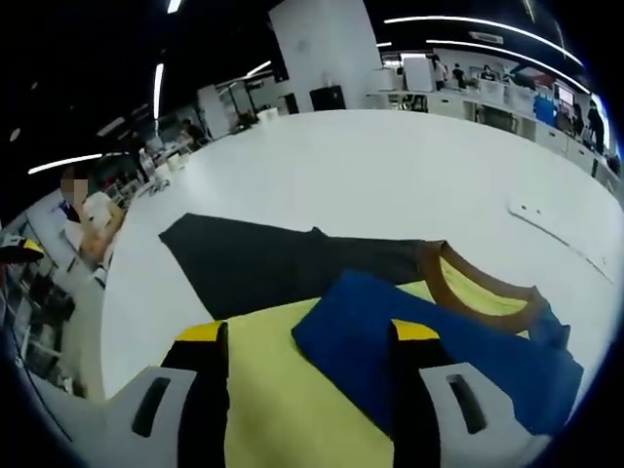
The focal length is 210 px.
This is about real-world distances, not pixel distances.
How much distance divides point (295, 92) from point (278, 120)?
2.073 metres

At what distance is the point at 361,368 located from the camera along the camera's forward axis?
4.64 inches

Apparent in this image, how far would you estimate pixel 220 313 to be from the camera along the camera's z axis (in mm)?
186

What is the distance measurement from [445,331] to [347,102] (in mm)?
2753

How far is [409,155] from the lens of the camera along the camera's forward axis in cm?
35.1

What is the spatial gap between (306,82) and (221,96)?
413.4 centimetres

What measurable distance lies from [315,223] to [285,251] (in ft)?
0.177

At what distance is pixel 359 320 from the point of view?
0.146 meters

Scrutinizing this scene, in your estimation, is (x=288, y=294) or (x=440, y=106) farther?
(x=440, y=106)

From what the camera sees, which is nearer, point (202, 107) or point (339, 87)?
point (339, 87)

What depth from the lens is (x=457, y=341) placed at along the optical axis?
0.347 ft

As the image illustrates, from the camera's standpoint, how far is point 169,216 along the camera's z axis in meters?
0.428

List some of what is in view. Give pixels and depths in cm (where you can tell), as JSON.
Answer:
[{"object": "brown-trimmed collar", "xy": [458, 283], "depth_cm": 14.1}, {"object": "garment", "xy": [283, 390], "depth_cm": 11.7}, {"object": "blue sleeve", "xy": [487, 357]}, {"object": "dark template", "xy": [263, 259], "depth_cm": 23.1}, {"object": "table", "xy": [370, 167], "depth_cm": 34.2}]

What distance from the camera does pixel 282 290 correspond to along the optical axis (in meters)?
0.192

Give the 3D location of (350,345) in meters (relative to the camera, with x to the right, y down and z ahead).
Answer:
(0.031, 0.081, 0.133)

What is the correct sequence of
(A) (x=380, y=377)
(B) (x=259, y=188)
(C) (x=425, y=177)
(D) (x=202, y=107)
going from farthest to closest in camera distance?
(D) (x=202, y=107) → (B) (x=259, y=188) → (C) (x=425, y=177) → (A) (x=380, y=377)

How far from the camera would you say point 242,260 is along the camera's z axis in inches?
9.39

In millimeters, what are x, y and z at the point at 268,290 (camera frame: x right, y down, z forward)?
(-39, 54, 195)
